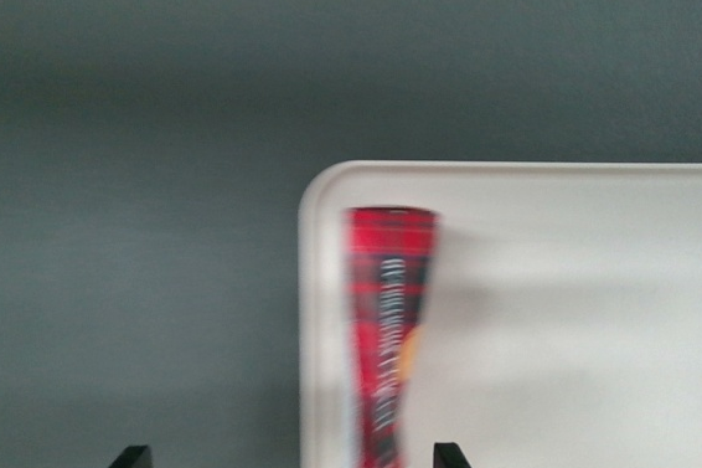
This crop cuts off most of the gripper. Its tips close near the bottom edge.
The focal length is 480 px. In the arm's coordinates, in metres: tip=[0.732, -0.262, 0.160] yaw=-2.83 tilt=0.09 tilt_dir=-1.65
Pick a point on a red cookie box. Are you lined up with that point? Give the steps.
Red cookie box: at (387, 344)
Going straight down, the gripper lands at: (297, 355)
Offset right in the picture ~ 0.041 m
Offset up in the picture ~ 0.028 m
Picture right, in the arm's axes = (cos(yaw), sin(yaw)) = (cos(-2.83), sin(-2.83)) = (-0.952, -0.307)
Picture up, in the arm's axes = (-sin(yaw), cos(yaw)) = (0.307, -0.952)
Move = offset right * picture right + offset up * picture up = 0.041 * (-0.952, -0.307) + 0.028 * (0.307, -0.952) = (-0.030, -0.039) m
Target = tip + move = (0.732, -0.262) + (-0.030, -0.039) = (0.702, -0.301) m
Length of the move = sqrt((-0.030)**2 + (-0.039)**2) = 0.049 m
Lined up (within 0.02 m)? 0.049 >= 0.02, so no
